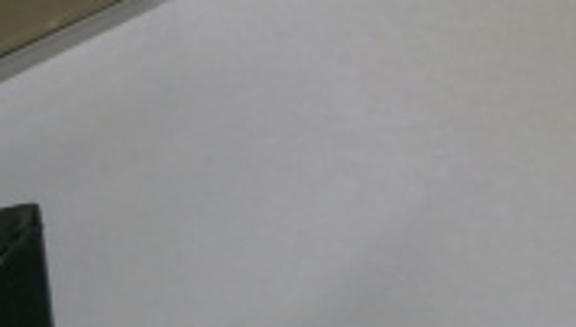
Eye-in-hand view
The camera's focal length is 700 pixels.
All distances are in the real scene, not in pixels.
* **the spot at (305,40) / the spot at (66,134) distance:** 74 mm
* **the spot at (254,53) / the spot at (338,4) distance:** 35 mm
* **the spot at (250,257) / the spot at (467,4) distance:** 119 mm
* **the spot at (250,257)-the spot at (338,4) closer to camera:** the spot at (250,257)
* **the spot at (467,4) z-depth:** 226 mm
